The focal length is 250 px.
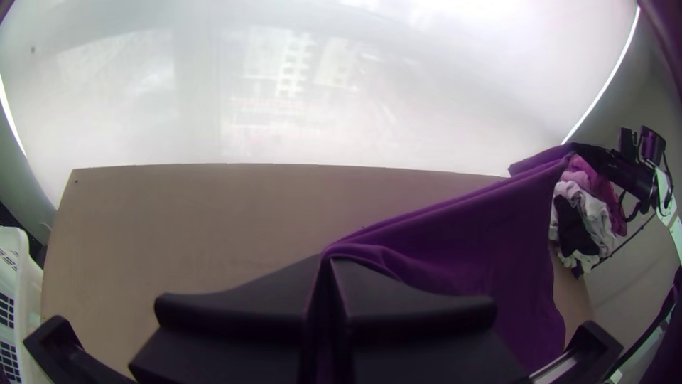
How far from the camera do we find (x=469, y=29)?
38.1cm

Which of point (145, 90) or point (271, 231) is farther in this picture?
point (145, 90)

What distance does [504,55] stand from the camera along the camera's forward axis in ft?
1.412

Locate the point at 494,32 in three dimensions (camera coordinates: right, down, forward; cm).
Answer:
(40.5, -39.1, 37.5)

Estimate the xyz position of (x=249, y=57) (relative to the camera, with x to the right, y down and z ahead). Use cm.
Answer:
(-13.2, -24.6, 37.0)

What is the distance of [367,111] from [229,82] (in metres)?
0.289

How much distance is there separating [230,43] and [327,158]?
1.067ft

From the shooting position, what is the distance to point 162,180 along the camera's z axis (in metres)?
0.269

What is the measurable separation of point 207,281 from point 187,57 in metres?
0.368

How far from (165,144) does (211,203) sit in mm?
271

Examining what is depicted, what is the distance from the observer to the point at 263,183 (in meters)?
0.311

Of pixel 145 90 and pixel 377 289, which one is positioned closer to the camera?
pixel 377 289

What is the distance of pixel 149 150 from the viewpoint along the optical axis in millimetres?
416

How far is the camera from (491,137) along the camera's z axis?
62.7 cm

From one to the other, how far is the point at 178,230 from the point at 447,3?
0.597 m

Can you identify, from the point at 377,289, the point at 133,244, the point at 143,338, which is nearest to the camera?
the point at 377,289

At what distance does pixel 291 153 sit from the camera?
52.5 cm

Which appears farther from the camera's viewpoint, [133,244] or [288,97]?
[288,97]

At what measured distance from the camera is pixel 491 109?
0.560 meters

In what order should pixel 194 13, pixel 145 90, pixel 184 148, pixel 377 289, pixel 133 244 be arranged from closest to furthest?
pixel 377 289 → pixel 133 244 → pixel 194 13 → pixel 145 90 → pixel 184 148

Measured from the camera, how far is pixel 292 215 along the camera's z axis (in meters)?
0.294

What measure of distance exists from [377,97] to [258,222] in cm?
36.9

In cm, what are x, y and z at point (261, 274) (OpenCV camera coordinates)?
(-6.5, 8.1, 24.2)
